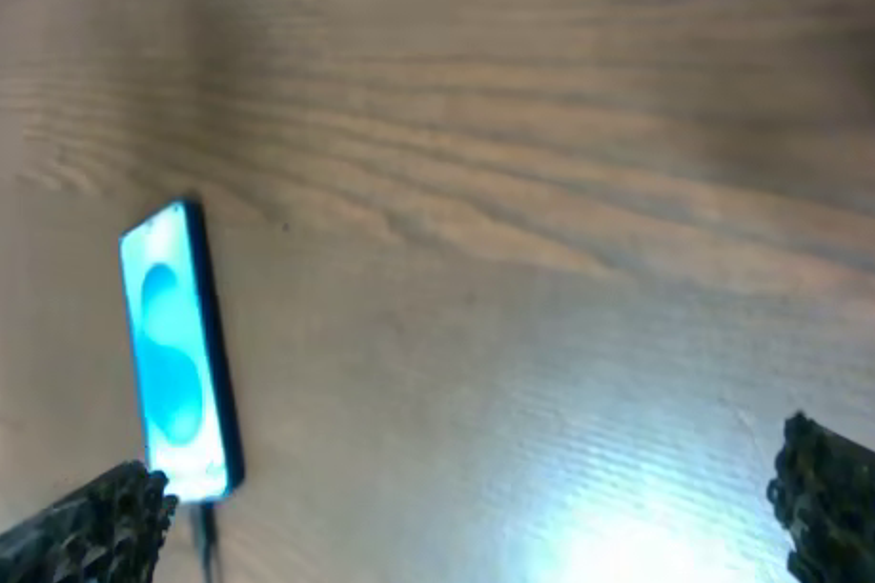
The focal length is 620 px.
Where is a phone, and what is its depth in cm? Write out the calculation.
Location: (185, 389)
Edge pixels: (157, 212), (201, 500)
Size in the image = √((201 - 157)² + (500 - 212)²) = 291 px
Actual size ≈ 15.9 cm
Distance = focal length × actual size / size in the image = 620 × 15.9 / 291 = 33.9 cm
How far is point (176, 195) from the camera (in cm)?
35.3
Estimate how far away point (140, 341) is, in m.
0.357
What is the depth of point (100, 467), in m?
0.397
